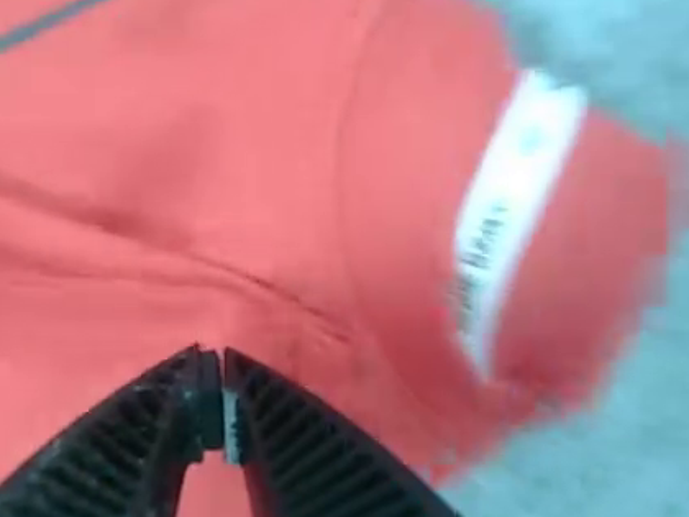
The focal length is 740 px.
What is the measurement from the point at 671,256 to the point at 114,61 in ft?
0.402

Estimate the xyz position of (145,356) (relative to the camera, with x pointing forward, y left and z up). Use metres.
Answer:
(0.147, 0.040, -0.020)

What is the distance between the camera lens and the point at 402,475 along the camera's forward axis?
0.330 ft

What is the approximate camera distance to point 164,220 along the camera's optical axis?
0.139 metres

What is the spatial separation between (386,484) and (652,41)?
10.5 centimetres

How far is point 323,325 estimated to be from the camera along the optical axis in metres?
0.149

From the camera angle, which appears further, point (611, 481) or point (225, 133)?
point (611, 481)

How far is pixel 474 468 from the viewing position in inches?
6.96

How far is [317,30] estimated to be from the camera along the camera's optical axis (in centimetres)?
13.6

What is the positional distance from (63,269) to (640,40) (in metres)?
0.121

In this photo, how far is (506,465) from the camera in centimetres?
17.8

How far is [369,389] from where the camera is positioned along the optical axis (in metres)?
0.154

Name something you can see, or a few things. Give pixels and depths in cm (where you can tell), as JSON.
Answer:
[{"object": "white neck label", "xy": [506, 215]}, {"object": "shirt", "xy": [77, 133], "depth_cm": 13.3}]

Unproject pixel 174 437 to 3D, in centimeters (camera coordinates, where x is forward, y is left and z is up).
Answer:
(11.0, 2.6, -2.7)

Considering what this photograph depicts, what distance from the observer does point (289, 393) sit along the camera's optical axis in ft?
0.394

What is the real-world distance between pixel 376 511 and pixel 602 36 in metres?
0.105

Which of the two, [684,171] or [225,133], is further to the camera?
[684,171]
